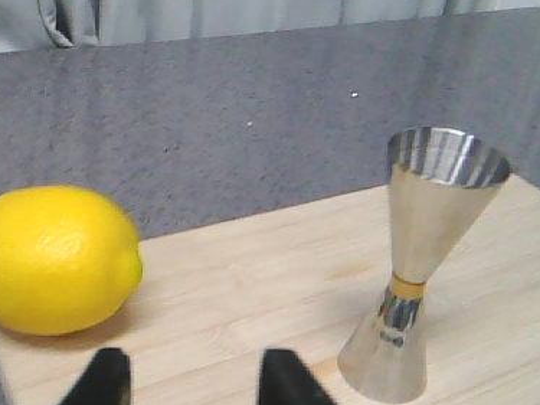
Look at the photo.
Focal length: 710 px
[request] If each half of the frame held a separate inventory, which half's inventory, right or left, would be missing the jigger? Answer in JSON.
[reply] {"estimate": "left"}
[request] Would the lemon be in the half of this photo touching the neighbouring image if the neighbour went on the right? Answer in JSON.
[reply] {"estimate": "no"}
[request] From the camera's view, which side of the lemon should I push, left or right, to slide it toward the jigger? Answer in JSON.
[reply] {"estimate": "left"}
